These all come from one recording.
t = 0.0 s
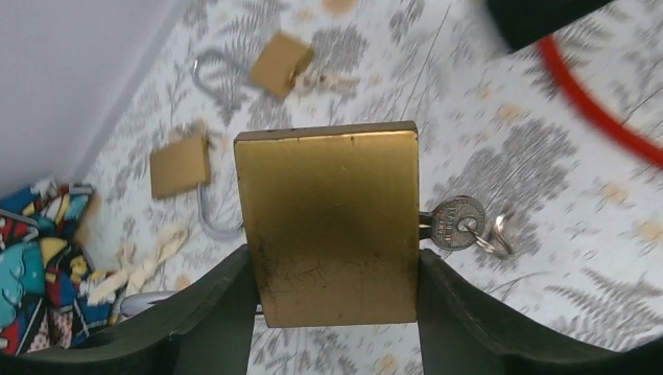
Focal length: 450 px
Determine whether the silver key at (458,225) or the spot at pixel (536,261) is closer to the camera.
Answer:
The silver key at (458,225).
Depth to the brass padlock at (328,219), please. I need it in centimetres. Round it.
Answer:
13 cm.
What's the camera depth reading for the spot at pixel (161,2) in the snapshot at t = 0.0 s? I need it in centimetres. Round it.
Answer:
53 cm.
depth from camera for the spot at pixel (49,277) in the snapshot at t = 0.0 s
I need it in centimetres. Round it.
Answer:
44 cm.
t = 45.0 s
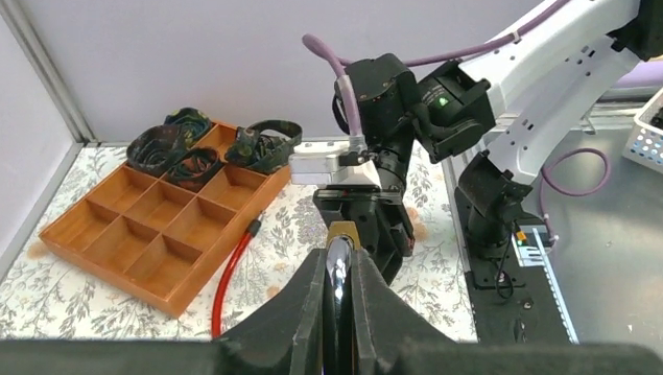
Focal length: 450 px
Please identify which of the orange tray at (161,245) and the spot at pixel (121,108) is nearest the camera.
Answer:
The orange tray at (161,245).
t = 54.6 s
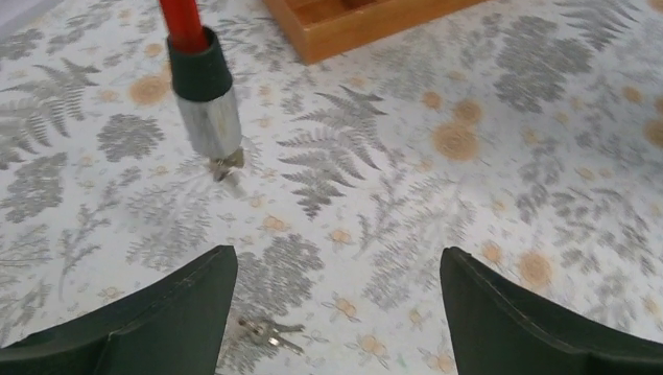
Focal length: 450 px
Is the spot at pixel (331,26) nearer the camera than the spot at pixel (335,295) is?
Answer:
No.
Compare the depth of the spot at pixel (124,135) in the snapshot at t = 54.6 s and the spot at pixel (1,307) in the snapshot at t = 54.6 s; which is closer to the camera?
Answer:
The spot at pixel (1,307) in the snapshot at t = 54.6 s.
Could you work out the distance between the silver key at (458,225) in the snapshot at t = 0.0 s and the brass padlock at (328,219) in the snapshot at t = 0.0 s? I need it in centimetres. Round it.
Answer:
4 cm.
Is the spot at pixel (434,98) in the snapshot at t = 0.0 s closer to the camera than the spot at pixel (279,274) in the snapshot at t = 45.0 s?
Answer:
Yes.
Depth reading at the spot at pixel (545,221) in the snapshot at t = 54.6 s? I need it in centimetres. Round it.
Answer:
40 cm.
